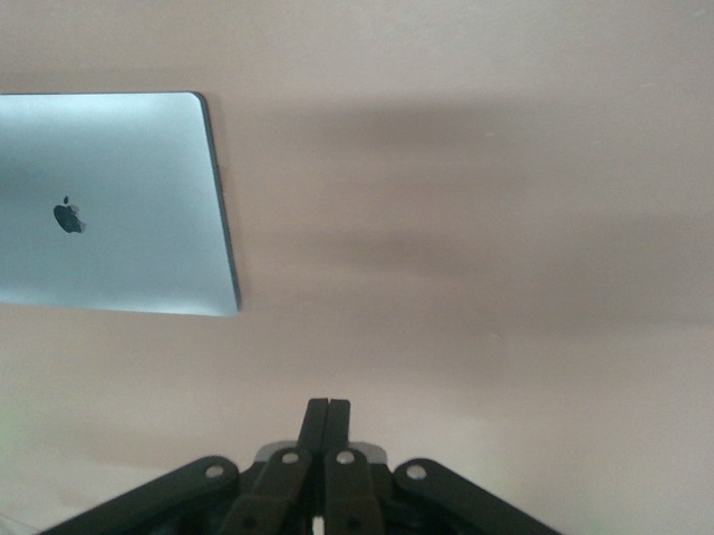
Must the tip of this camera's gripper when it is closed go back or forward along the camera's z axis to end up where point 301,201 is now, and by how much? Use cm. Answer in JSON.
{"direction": "forward", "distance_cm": 21.8}

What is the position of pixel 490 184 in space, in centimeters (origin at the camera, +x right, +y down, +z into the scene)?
(10.7, -7.0, 35.4)

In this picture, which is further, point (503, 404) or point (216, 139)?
point (503, 404)

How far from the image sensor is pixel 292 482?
0.349 ft

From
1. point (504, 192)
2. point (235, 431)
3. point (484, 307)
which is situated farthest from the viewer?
point (235, 431)

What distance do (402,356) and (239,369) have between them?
183mm

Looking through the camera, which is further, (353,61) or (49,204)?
(49,204)

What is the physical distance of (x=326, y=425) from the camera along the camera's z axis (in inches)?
5.40

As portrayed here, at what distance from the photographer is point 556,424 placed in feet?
1.506

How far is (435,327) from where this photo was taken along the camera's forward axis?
0.423 metres

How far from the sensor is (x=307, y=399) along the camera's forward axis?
48.7cm

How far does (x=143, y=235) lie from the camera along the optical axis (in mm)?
407

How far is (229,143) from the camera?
0.366 metres

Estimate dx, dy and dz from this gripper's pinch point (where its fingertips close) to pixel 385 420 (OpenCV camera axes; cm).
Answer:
(4.0, 11.2, 32.4)

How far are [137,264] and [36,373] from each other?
9.74 inches

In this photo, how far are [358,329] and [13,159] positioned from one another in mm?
356

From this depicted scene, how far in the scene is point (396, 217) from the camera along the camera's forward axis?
1.238ft

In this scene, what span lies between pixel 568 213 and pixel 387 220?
15.0cm

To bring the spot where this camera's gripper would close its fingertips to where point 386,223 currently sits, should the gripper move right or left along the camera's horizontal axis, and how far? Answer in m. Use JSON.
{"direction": "right", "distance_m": 0.034}

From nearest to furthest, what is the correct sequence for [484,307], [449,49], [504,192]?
[449,49] < [504,192] < [484,307]

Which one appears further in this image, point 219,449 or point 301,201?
point 219,449

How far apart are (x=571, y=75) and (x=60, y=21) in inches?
15.59

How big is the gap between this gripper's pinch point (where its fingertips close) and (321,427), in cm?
3.0

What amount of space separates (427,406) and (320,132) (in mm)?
306

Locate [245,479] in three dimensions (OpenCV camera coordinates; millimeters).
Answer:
(-31, 57, 115)

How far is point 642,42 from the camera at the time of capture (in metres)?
0.297

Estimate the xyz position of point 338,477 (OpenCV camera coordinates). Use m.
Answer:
(-0.005, 0.053, 0.108)
